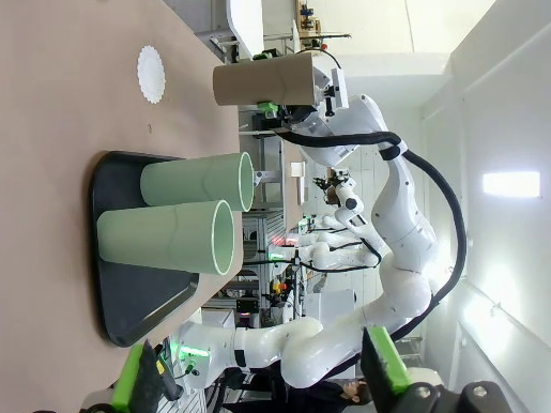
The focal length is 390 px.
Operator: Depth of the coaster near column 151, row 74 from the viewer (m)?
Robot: The coaster near column 151, row 74 sits about 0.589 metres away.
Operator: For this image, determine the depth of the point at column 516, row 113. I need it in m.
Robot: The depth is 2.785 metres.
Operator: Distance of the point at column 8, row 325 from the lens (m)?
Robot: About 0.287 metres from the camera.
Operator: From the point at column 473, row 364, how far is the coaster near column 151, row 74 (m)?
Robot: My estimate is 4.157 metres.
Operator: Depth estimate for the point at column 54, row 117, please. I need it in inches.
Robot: Close to 14.4 inches.
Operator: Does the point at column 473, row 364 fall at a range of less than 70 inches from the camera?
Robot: no
